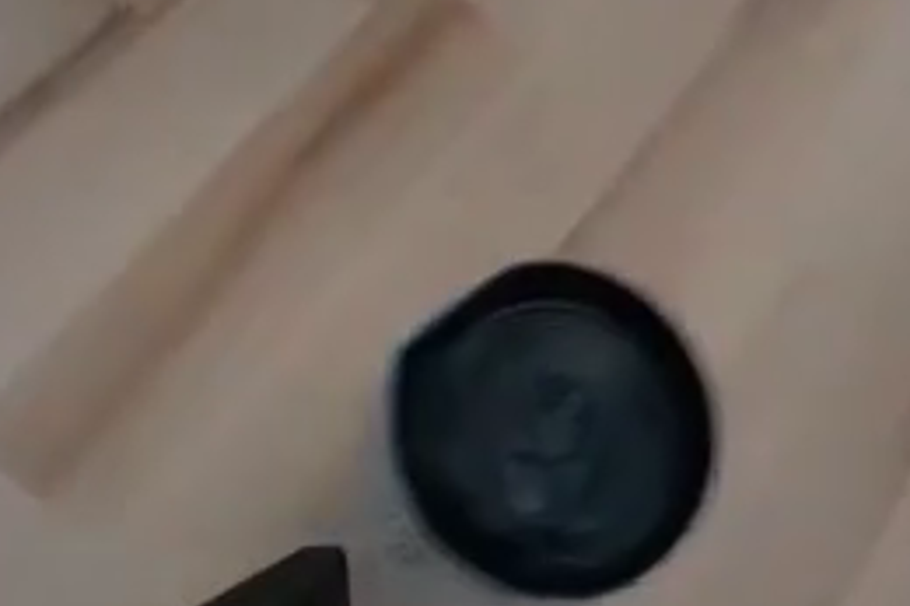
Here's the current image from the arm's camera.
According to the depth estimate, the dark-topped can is 7.2 in from the camera.
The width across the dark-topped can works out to 2.1 in.
